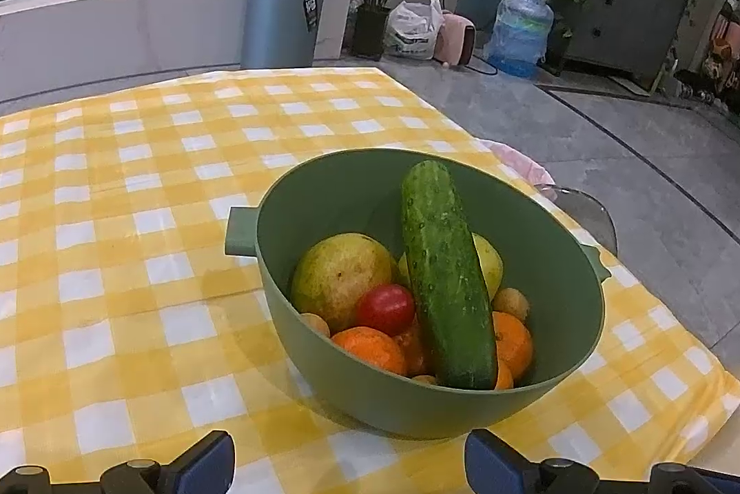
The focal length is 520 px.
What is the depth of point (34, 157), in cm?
39.5
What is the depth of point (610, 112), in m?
2.194
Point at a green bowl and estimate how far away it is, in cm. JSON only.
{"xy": [333, 194], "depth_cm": 31.4}
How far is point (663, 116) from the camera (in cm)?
250.2
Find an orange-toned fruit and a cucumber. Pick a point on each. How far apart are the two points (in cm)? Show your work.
Orange-toned fruit: pixel (375, 340), depth ≈ 24.1 cm
Cucumber: pixel (444, 265), depth ≈ 24.6 cm
Offset across the image ≈ 4.9 cm
Depth offset = 24.6 - 24.1 = 0.5 cm
Distance = √(offset across the image² + depth offset²) = √(4.9² + 0.5²) = 4.9 cm
